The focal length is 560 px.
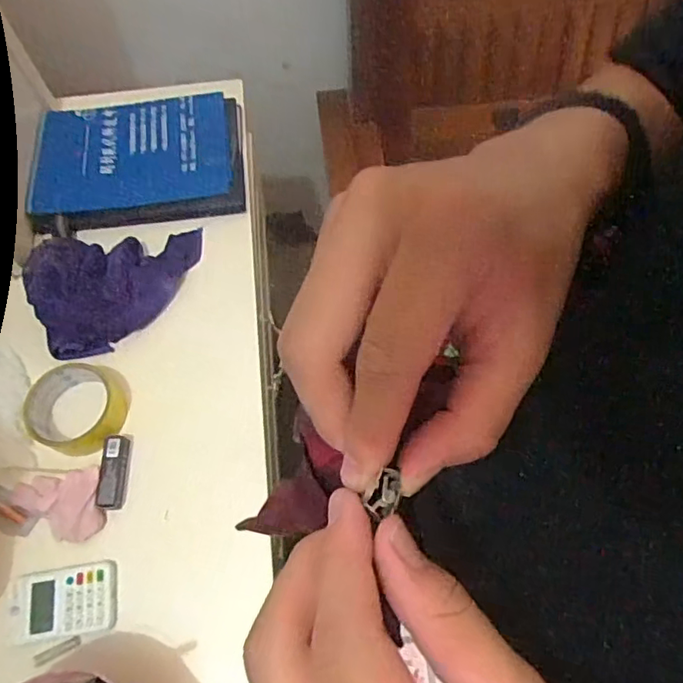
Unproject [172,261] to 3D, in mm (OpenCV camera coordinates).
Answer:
(-190, -90, 630)

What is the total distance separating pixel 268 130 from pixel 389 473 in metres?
1.03

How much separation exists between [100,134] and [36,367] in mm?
295

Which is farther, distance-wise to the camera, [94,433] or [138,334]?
[138,334]

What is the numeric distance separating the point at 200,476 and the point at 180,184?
0.34 m

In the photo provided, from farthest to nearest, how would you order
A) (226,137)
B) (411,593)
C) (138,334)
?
(226,137) → (138,334) → (411,593)

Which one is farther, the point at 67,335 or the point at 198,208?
the point at 198,208

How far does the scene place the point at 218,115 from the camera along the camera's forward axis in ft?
2.30

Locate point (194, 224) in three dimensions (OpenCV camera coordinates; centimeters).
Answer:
(-17.1, -13.6, 65.3)

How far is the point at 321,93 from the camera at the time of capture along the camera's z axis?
0.98m

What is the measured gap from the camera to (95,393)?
0.58m

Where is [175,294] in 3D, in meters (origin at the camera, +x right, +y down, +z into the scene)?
(-0.183, -0.051, 0.620)

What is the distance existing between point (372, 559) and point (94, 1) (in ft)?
3.17

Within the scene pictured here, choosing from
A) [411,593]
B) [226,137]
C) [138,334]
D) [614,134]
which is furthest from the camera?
[226,137]

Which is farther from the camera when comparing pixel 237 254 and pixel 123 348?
pixel 237 254

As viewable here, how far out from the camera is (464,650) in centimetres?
14.8

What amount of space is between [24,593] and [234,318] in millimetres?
326

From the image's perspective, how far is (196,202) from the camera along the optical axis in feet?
2.15

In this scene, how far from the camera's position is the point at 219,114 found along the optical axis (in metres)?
0.70

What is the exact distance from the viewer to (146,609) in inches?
19.52

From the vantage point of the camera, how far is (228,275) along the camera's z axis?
64.3cm

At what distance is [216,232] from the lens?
0.65 metres

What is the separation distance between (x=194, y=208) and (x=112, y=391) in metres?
0.23
